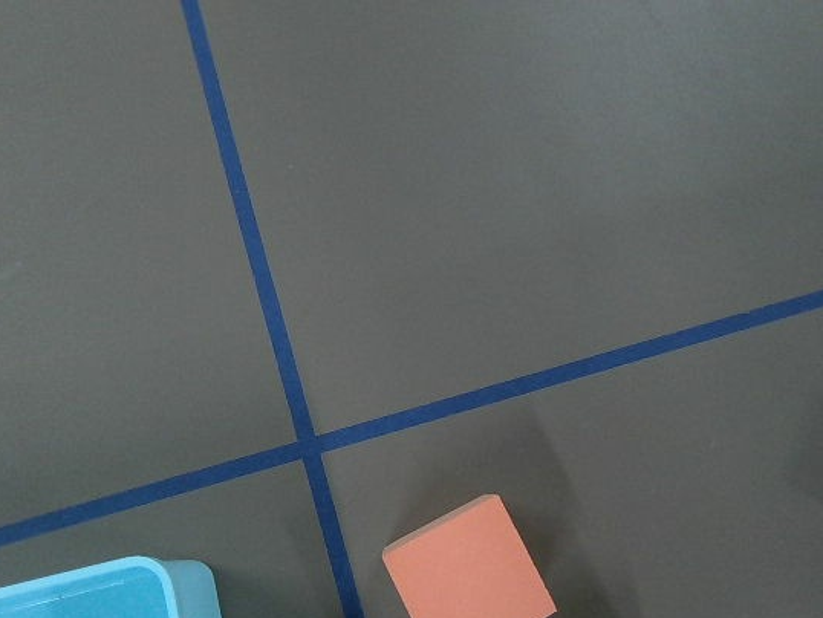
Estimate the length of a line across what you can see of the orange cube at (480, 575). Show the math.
Actual size ~ 6.2 cm
Edge pixels: (409, 613), (527, 552)
Size in the image = sqrt((527 - 409)**2 + (613 - 552)**2) = 133 px
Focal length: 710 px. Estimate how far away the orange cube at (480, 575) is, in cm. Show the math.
Distance from the camera = focal length * actual size / size in the image = 710 * 6.2 / 133 = 33.1 cm
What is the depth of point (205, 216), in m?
0.414
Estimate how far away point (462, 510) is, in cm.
36.8
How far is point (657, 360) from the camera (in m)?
0.415
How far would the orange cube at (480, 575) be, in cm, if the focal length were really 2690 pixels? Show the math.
Distance from the camera = focal length * actual size / size in the image = 2690 * 6.2 / 133 = 125.4 cm
